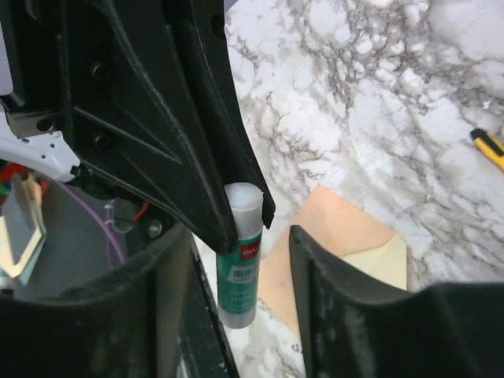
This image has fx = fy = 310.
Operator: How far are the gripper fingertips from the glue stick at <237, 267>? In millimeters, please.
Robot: 27 millimeters
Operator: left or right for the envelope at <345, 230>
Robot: Right
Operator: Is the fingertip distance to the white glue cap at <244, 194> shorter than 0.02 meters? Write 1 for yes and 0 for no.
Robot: 0
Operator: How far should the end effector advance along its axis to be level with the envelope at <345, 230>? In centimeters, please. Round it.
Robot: 12 centimeters
